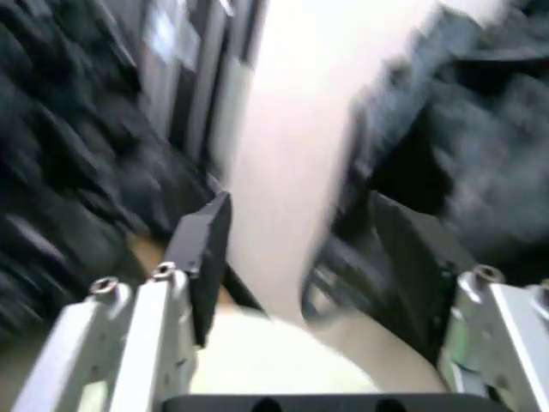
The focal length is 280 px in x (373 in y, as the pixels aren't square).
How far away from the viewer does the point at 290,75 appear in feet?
2.154

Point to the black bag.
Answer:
(446, 129)

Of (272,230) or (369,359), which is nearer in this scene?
(369,359)

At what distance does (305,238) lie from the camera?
23.19 inches

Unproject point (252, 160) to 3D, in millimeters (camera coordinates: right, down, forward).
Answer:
(-51, -94, 736)

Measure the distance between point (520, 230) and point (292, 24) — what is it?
55.4 centimetres

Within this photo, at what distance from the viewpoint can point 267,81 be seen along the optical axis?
71.5cm

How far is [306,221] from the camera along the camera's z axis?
1.936 feet

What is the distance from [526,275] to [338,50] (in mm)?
423

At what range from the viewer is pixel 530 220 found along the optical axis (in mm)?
278

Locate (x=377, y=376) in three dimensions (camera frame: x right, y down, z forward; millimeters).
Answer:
(176, 210, 460)

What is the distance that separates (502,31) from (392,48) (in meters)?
0.171

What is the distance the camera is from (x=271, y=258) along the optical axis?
0.658 m

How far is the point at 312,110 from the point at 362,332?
1.141 ft

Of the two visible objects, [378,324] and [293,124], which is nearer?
[378,324]

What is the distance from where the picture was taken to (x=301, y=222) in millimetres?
600

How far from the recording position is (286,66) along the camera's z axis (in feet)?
2.184
